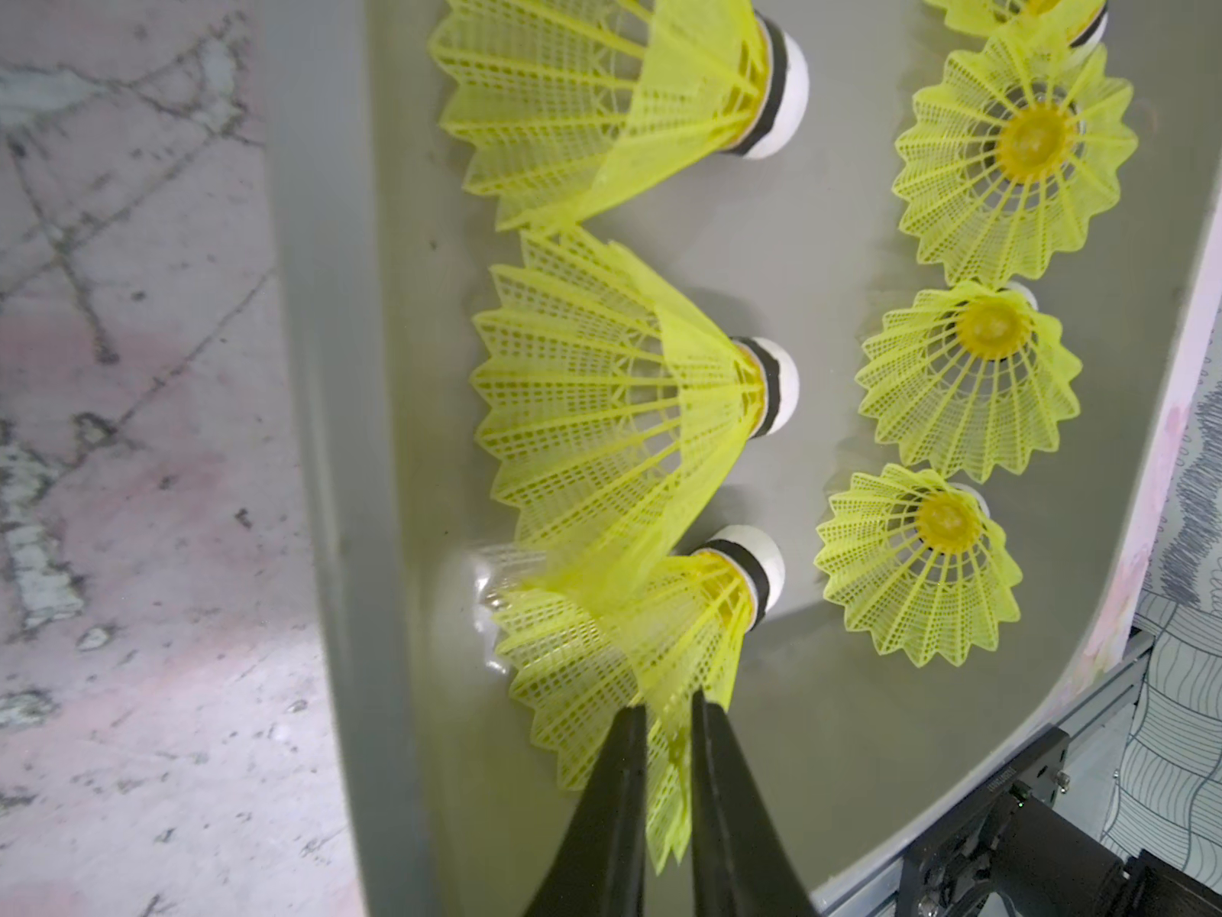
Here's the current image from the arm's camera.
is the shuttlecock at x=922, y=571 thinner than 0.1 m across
Yes
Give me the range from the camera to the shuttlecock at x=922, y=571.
Around 0.201 m
